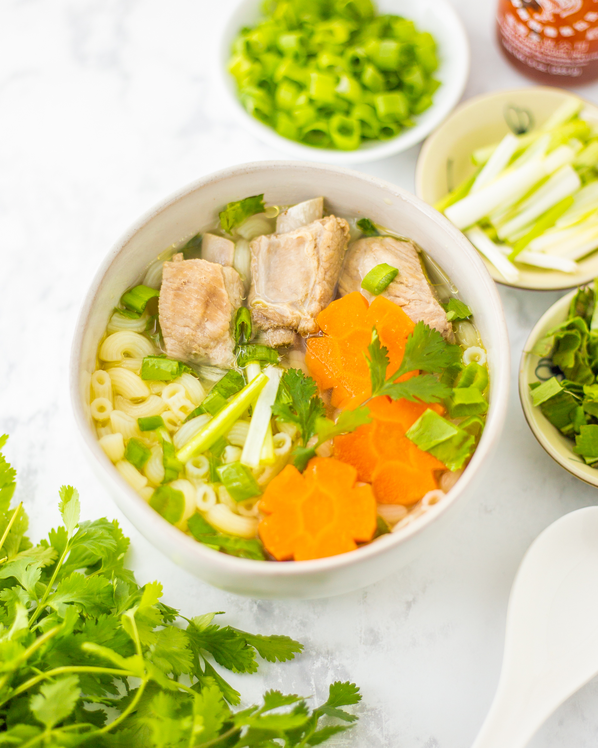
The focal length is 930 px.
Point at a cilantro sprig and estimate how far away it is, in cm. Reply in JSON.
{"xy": [311, 415], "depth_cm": 33.4}
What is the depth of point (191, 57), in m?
0.482
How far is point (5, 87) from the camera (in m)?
0.480
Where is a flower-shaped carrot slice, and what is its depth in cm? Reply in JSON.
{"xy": [316, 511], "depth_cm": 32.0}
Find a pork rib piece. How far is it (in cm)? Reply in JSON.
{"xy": [295, 276], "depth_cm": 37.3}
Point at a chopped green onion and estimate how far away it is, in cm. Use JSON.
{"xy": [222, 419], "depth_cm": 34.2}
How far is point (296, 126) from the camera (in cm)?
43.8
